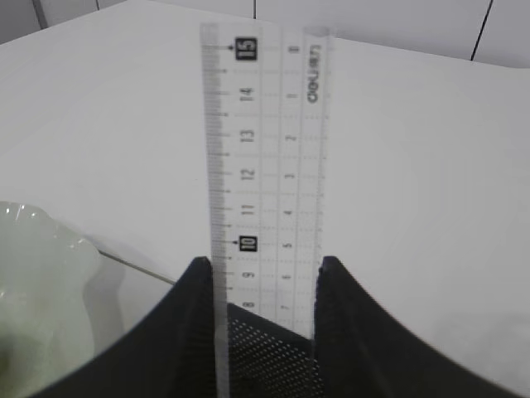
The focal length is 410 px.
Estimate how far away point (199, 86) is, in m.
0.562
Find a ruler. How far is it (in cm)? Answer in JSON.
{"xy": [266, 72], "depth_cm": 9.1}
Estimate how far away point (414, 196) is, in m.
0.385
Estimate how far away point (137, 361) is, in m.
0.070
